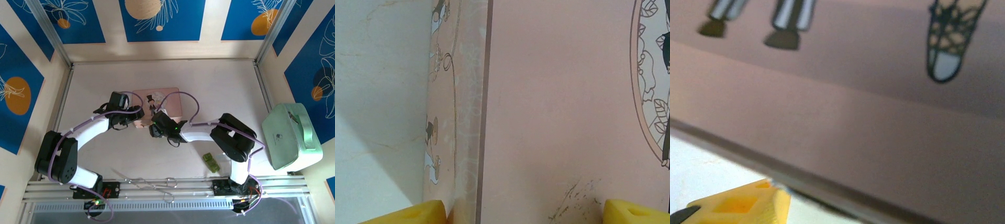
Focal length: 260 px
**Looking down from my wrist, is the scuffed lid near x=559, y=91 off to my left? Return a boolean.**
false

**Looking down the gripper's axis, how far ahead of the tips is the scuffed lid near x=559, y=91?**
around 0.4 inches

**Give the up/down error between the gripper's forward axis and the scuffed lid near x=559, y=91, measured in the wrist camera view.**
up 1.7 inches

